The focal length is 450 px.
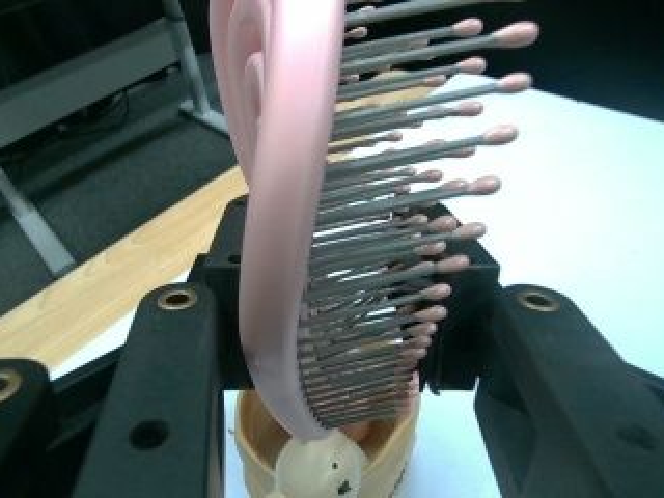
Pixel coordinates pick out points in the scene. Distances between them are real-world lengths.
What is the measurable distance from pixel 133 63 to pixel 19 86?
1.199 feet

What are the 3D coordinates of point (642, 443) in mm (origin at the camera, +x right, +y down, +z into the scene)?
(36, 22, 54)

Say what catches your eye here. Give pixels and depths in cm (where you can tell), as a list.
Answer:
- pink hairbrush [279,208]: 5.9 cm
- bristles [401,187]

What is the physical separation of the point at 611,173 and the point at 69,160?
5.836 feet

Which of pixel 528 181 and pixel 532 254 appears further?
pixel 528 181

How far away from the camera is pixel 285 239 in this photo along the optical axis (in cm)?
6.1

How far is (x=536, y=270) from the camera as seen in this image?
0.315m

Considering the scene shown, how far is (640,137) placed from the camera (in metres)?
0.406

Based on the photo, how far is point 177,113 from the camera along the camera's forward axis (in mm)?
1824

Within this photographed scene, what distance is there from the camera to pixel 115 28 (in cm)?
153.7

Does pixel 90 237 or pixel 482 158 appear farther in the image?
pixel 90 237

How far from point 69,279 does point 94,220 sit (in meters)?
1.170

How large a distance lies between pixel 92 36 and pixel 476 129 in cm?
155.3

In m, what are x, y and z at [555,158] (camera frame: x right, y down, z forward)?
(0.189, -0.077, 0.395)

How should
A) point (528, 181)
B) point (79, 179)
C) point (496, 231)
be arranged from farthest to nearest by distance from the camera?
point (79, 179)
point (528, 181)
point (496, 231)

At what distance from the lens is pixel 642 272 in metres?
0.309

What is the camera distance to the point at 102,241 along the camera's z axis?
51.83 inches

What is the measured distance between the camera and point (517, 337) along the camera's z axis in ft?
0.235
